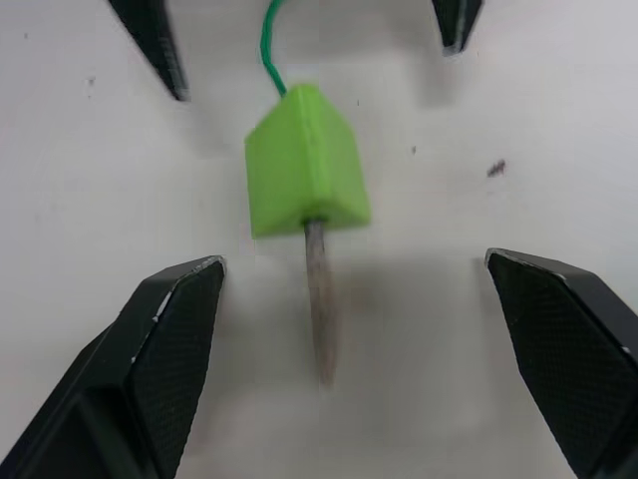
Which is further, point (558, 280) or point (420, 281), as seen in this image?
point (420, 281)

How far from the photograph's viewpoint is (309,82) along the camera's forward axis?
12.2 cm

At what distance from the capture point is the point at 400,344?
10.3 centimetres

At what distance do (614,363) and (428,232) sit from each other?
59 mm

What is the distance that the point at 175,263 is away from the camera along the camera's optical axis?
0.105 metres

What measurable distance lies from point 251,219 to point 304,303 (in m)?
0.027

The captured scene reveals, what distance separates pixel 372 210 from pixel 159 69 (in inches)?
2.55

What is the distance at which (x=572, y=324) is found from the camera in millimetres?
67

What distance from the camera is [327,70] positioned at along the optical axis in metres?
0.124

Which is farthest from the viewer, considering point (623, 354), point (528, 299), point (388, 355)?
point (388, 355)

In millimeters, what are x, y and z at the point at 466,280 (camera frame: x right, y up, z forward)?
(41, -13, 109)

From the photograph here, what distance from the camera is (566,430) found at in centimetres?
7.0

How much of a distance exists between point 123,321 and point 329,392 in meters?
0.055

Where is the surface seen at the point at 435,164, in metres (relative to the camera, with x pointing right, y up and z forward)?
(0.035, 0.022, 0.118)

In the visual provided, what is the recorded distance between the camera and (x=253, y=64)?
12.3 centimetres

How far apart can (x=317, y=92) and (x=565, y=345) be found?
7.5cm

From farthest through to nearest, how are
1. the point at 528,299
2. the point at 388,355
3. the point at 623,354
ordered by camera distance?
the point at 388,355 > the point at 528,299 > the point at 623,354

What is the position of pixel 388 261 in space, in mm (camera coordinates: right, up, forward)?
(19, -7, 109)

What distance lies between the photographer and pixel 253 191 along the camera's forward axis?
100mm

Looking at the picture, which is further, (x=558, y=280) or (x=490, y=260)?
(x=490, y=260)

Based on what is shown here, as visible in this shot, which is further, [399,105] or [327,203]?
[399,105]

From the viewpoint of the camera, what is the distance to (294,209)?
0.089m

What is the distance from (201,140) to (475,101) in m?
0.087
